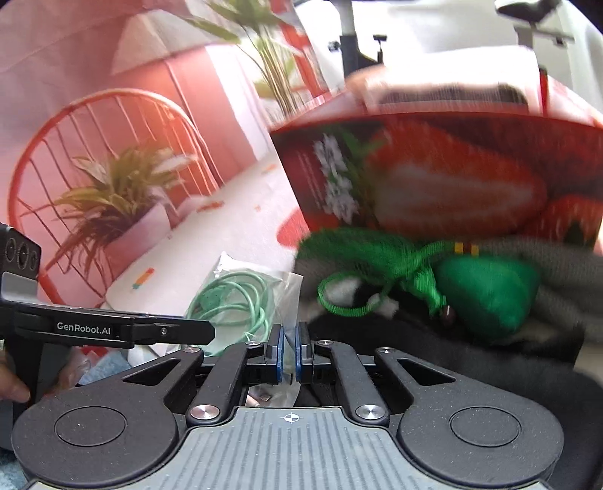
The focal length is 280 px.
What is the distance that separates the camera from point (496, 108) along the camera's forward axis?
121 millimetres

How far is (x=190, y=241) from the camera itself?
424 millimetres

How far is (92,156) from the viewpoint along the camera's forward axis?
35.2 cm

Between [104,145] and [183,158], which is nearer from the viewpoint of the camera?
[104,145]

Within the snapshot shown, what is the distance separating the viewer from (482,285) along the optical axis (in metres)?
0.120

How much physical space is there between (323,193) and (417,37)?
3.419 ft

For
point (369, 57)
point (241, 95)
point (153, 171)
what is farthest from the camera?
point (369, 57)

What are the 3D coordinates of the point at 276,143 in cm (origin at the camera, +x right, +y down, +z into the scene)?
(-1.2, -11.5, 25.4)

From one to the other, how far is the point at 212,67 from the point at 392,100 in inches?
15.87

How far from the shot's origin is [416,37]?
29.15 inches

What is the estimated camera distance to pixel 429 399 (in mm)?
62

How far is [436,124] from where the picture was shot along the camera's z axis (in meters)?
0.156

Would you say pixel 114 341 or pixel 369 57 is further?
pixel 369 57

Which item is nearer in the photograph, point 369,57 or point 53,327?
point 53,327

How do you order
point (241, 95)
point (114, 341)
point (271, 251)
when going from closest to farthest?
point (114, 341)
point (271, 251)
point (241, 95)

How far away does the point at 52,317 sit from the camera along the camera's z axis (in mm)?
112

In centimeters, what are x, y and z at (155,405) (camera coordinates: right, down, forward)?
(-3.5, 3.7, 6.0)

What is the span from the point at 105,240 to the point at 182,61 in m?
0.378

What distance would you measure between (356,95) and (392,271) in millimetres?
296

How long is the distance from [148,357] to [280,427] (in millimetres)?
262

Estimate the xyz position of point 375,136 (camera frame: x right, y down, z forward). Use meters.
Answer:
(0.066, -0.096, 0.191)

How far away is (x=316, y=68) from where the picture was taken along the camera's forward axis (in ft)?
2.321

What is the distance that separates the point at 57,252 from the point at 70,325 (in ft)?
1.094
